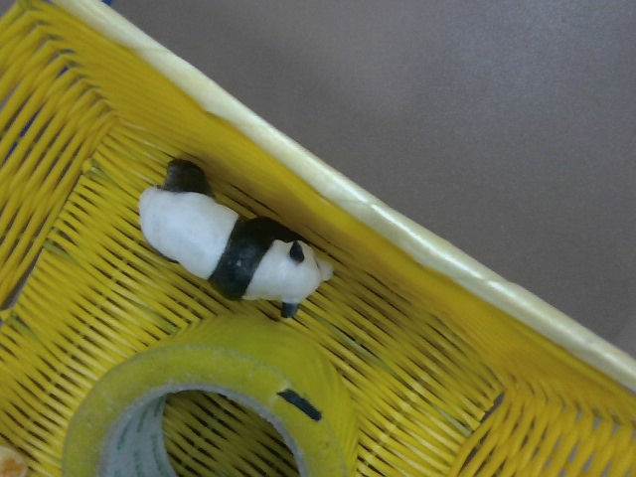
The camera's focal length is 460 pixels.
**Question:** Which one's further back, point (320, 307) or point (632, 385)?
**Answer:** point (320, 307)

